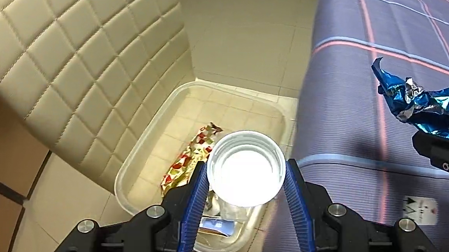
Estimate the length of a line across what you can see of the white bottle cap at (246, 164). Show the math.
True size: about 4.1 cm
Opposite edges: (246, 130), (246, 208)
Apparent size = 208 - 130 = 78 px
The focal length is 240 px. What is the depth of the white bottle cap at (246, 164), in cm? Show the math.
Distance from the camera = focal length * true size / apparent size = 240 * 4.1 / 78 = 12.6 cm
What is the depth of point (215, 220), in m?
0.42
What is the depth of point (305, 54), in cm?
140.2
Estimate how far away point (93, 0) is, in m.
0.28
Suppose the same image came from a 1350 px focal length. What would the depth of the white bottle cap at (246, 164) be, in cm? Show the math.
Distance from the camera = focal length * true size / apparent size = 1350 * 4.1 / 78 = 71.0 cm
